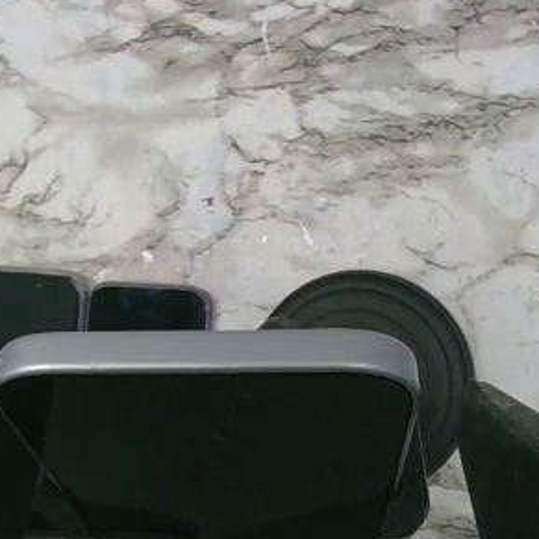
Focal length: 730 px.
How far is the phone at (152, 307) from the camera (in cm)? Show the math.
True span ≈ 7.0 cm
Edge pixels: (89, 307), (212, 307)
Span in pixels = 212 - 89 = 123 px
Depth = focal length × true span / span in pixels = 730 × 7.0 / 123 = 41.5 cm
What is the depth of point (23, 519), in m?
0.137
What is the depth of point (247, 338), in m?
0.118
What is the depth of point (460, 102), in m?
0.364
